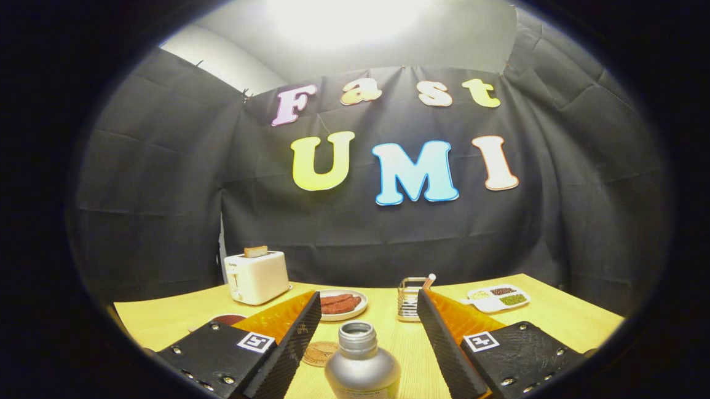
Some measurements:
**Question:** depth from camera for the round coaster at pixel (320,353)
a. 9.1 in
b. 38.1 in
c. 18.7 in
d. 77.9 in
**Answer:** a

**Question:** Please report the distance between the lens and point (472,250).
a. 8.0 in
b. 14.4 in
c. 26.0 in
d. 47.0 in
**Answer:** c

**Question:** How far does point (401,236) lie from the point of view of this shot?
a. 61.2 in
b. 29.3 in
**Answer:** b

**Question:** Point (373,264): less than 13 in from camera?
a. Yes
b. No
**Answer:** b

